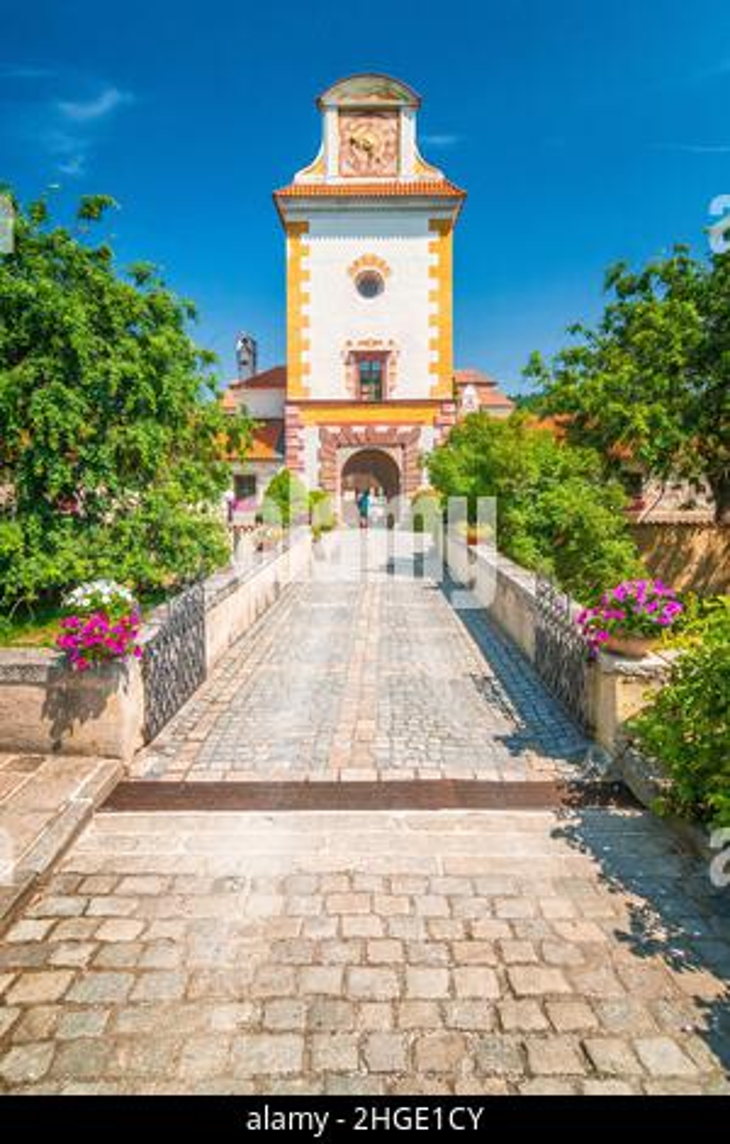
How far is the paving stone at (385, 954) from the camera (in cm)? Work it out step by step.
Opposite edges: (367, 952), (403, 952)
Physical size ≈ 17.8 cm
Size in pixels = 403 − 367 = 36 px
Focal length ≈ 660 px
Depth = focal length × physical size / size in pixels = 660 × 17.8 / 36 = 326.3 cm
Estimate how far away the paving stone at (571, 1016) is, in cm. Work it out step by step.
Opposite edges: (548, 1017), (594, 1015)
Physical size ≈ 19.8 cm
Size in pixels = √((594 − 548)² + (1017 − 1015)²) = 46 px
Depth = focal length × physical size / size in pixels = 660 × 19.8 / 46 = 284.1 cm
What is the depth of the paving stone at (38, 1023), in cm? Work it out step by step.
Opposite edges: (17, 1023), (59, 1023)
Physical size ≈ 17.7 cm
Size in pixels = 59 − 17 = 42 px
Depth = focal length × physical size / size in pixels = 660 × 17.7 / 42 = 278.1 cm
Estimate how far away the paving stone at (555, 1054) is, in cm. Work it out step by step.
Opposite edges: (527, 1056), (583, 1056)
Physical size ≈ 22.2 cm
Size in pixels = 583 − 527 = 56 px
Depth = focal length × physical size / size in pixels = 660 × 22.2 / 56 = 261.6 cm
